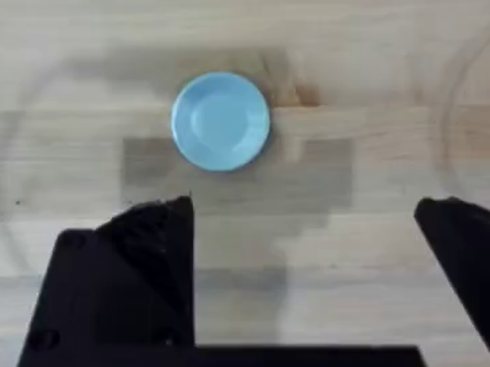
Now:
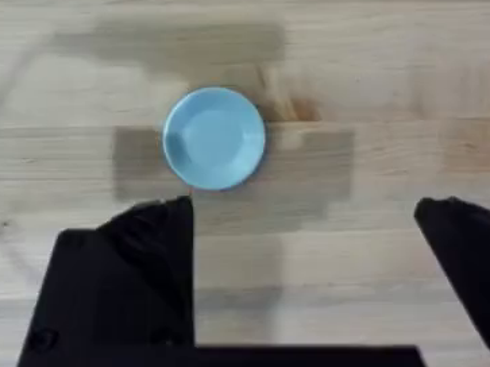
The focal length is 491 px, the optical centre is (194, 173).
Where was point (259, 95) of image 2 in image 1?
[264, 80]
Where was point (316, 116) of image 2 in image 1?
[319, 102]
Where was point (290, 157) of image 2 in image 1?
[294, 140]
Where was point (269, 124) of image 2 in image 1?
[273, 109]
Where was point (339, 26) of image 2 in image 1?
[340, 15]
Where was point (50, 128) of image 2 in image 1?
[64, 111]
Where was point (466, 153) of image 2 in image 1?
[465, 139]
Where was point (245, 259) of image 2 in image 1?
[249, 241]
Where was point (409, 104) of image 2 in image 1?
[409, 91]
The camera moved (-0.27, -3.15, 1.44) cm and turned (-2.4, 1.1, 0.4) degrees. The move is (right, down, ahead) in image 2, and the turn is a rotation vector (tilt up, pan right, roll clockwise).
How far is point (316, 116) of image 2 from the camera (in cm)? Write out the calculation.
Match in image 1: (319, 102)
Lens distortion: small
Corrected for the turn = (319, 102) rotated by (2.4, -1.1, -0.4) degrees = (309, 80)
Shift in y = 80 - 116 = -36 px
Pixels from centre = 80 - 173 = -93 px
Depth = (focal length * move down - pixels from centre * move ahead) / shift = (491 * (-3.15) - (-93) * 1.44) / (-36) = (-1546.65 - (-133.92)) / (-36) = -1412.73 / (-36) = 39.2 cm
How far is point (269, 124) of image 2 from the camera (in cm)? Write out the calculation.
Match in image 1: (273, 109)
Lens distortion: small
Corrected for the turn = (273, 109) rotated by (2.4, -1.1, -0.4) degrees = (263, 88)
Shift in y = 88 - 124 = -36 px
Pixels from centre = 88 - 173 = -85 px
Depth = (focal length * move down - pixels from centre * move ahead) / shift = (491 * (-3.15) - (-85) * 1.44) / (-36) = (-1546.65 - (-122.4)) / (-36) = -1424.25 / (-36) = 39.6 cm
